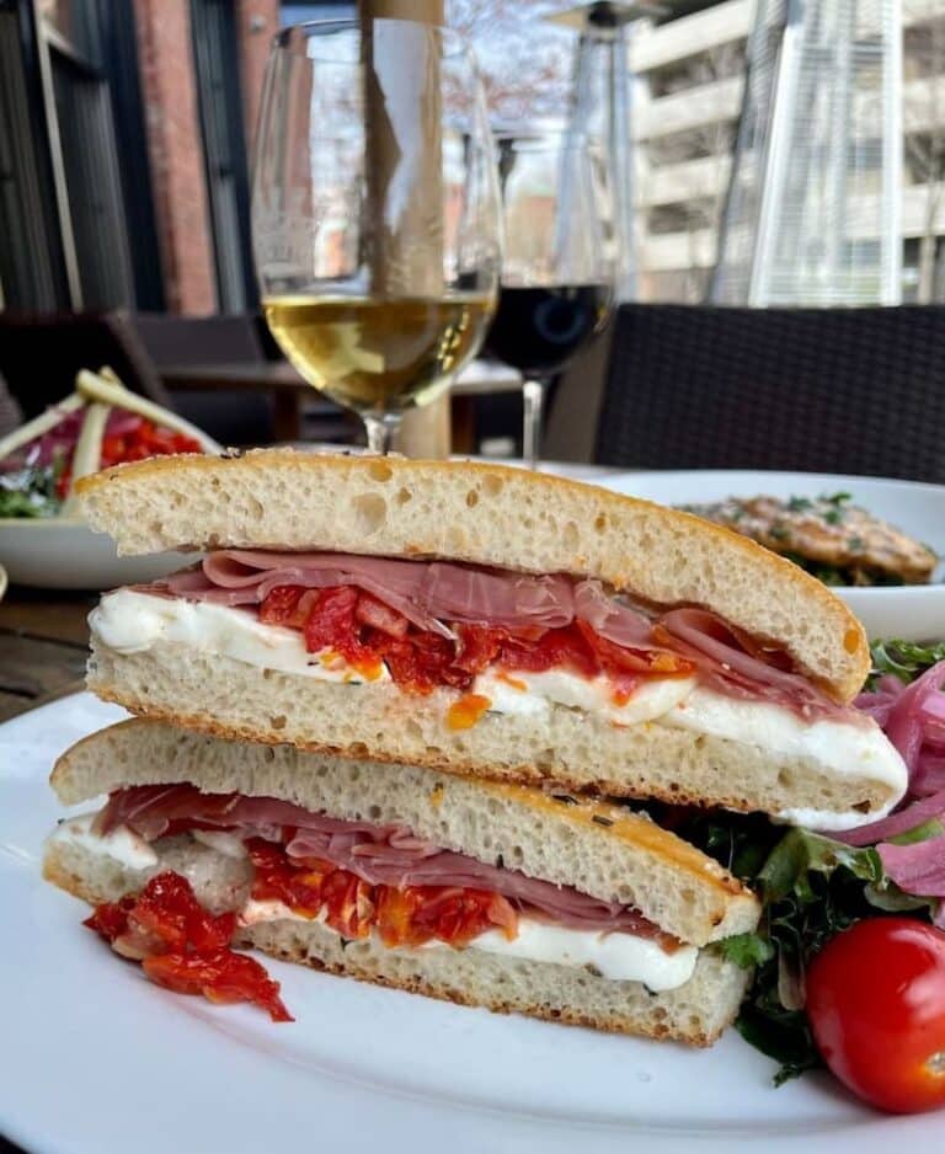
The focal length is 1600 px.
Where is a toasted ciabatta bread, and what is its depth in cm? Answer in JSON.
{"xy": [487, 742], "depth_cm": 25.8}
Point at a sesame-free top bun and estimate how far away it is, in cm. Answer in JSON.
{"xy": [476, 535], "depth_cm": 25.4}
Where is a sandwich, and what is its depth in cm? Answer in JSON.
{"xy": [489, 635], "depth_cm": 25.9}
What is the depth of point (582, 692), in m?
0.257
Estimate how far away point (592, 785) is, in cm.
25.8
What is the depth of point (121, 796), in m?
0.270
